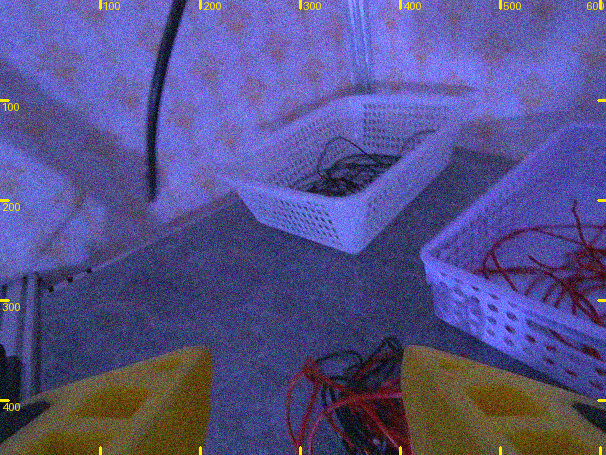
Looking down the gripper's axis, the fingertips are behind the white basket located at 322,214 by 32 cm.
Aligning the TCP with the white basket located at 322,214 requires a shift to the right.
